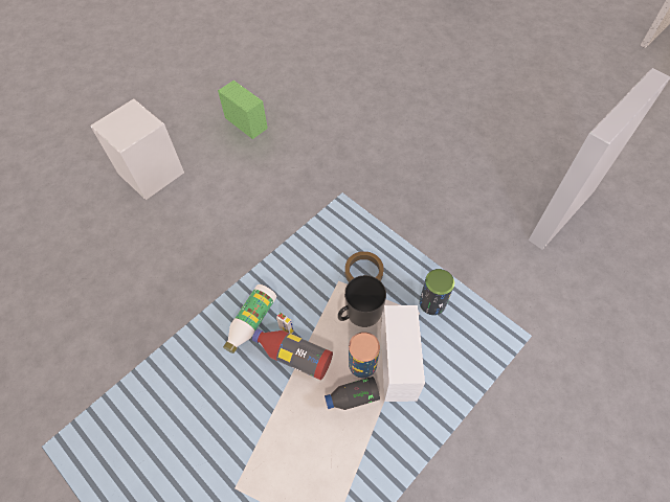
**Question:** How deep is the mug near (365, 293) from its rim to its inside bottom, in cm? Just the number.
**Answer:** 9.1

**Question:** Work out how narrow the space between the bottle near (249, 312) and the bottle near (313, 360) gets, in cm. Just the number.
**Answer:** 0.8

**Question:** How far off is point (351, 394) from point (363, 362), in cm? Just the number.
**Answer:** 8.4

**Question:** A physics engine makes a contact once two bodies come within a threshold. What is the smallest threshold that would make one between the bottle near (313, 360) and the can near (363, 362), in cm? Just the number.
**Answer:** 3.7

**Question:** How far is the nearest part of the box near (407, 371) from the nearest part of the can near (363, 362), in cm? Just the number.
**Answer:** 1.3

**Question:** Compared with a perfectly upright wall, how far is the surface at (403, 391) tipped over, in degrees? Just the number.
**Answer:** 0

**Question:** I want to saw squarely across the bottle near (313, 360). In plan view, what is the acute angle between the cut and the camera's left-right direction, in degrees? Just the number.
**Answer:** 64

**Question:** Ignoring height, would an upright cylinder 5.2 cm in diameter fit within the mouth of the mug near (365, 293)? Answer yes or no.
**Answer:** Yes.

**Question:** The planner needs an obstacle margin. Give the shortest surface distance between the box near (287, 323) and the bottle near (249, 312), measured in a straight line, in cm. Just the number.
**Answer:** 4.1

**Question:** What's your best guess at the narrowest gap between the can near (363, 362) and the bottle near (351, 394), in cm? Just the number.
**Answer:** 0.8

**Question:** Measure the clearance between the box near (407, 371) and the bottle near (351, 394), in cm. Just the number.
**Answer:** 1.2

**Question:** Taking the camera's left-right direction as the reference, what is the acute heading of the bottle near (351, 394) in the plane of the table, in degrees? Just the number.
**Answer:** 16

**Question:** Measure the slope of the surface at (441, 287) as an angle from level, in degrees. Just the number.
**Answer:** 3

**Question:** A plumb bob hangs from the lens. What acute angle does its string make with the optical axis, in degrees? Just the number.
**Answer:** 31

